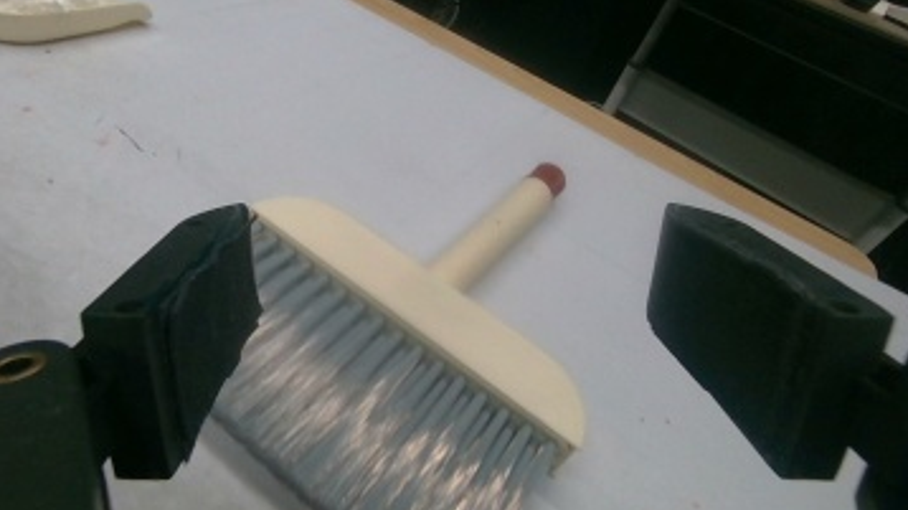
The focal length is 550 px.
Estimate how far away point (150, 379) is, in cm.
6.6
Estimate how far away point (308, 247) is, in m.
0.227
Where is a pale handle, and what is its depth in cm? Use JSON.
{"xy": [465, 262], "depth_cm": 25.3}
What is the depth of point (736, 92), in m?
1.466
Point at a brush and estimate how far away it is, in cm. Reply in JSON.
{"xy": [394, 402], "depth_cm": 19.2}
